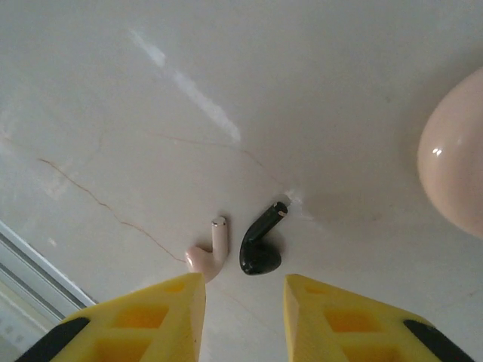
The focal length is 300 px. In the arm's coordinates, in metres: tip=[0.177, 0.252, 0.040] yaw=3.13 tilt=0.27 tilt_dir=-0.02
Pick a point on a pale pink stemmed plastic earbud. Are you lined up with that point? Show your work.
Pale pink stemmed plastic earbud: pixel (207, 263)
Going straight down, the gripper lands at: (261, 238)
Error right in the image ≈ -0.023 m
Error up in the image ≈ -0.016 m
Image right, in the arm's axes = (cos(yaw), sin(yaw)) = (cos(3.13), sin(3.13)) = (-1.000, 0.012)
Image up, in the arm's axes = (-sin(yaw), cos(yaw)) = (-0.012, -1.000)
Move = error right · image right + error up · image up = -0.023 · (-1.000, 0.012) + (-0.016) · (-0.012, -1.000) = (0.023, 0.016) m
New position = tip + move = (0.177, 0.252) + (0.023, 0.016) = (0.200, 0.268) m
Length of the move = √(0.023² + 0.016²) = 0.028 m
Lined up (within 0.02 m)? 0.028 ≥ 0.02, so no
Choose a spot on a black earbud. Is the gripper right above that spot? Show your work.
Black earbud: pixel (260, 258)
Going straight down, the gripper lands at: (261, 238)
Error right in the image ≈ 0.000 m
Error up in the image ≈ -0.007 m
Image right, in the arm's axes = (cos(yaw), sin(yaw)) = (cos(3.13), sin(3.13)) = (-1.000, 0.012)
Image up, in the arm's axes = (-sin(yaw), cos(yaw)) = (-0.012, -1.000)
Move = error right · image right + error up · image up = 0.000 · (-1.000, 0.012) + (-0.007) · (-0.012, -1.000) = (0.000, 0.007) m
New position = tip + move = (0.177, 0.252) + (0.000, 0.007) = (0.177, 0.259) m
Length of the move = √(0.000² + 0.007²) = 0.007 m
Lined up (within 0.02 m)? 0.007 < 0.02, so yes
